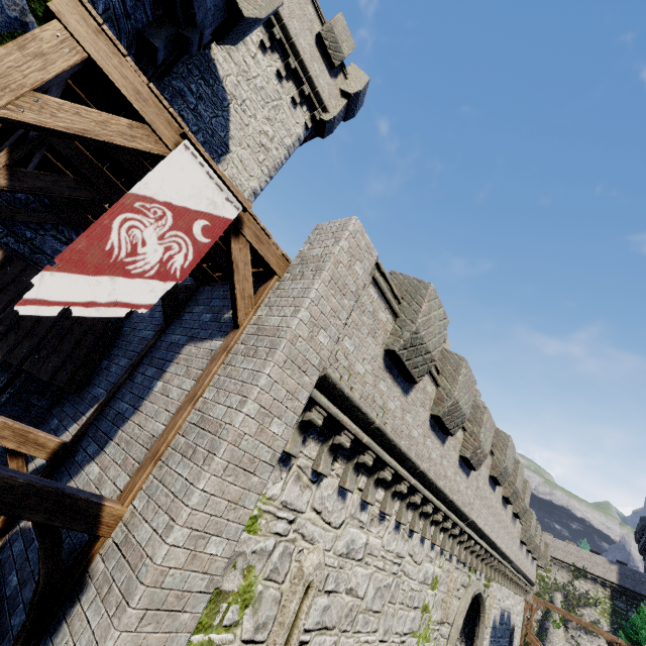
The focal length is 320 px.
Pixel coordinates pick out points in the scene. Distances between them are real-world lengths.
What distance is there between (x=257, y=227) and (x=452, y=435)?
24.7 feet

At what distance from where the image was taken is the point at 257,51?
38.4ft

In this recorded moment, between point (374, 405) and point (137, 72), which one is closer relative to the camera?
point (137, 72)

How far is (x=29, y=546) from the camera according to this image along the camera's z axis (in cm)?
462

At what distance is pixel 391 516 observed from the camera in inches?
300

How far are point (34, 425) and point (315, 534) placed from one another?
22.1 feet

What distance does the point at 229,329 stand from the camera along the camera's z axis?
18.0ft

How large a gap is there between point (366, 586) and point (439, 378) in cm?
520

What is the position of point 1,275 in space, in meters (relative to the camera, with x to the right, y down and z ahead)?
(-6.57, -0.98, 6.60)

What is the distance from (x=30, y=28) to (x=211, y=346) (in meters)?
5.94

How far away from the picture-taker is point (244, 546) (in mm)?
4730

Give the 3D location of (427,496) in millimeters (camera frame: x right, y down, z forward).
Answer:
(2787, 4618, 8617)

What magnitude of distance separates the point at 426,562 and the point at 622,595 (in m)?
57.9

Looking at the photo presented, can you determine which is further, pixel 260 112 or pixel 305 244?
pixel 260 112

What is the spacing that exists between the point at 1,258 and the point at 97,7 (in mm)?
5195

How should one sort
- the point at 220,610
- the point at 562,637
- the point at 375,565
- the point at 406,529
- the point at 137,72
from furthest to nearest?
the point at 562,637 > the point at 406,529 > the point at 375,565 > the point at 220,610 > the point at 137,72

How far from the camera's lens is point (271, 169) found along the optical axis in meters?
12.4

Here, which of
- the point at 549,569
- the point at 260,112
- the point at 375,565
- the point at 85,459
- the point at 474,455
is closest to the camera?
the point at 85,459

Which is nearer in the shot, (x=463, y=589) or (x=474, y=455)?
(x=474, y=455)

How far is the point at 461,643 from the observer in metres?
14.8

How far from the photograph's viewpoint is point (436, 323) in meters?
7.12

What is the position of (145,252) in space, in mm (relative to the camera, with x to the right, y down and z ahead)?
(-2126, -842, 3877)

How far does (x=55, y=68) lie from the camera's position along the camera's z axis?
3.35 meters
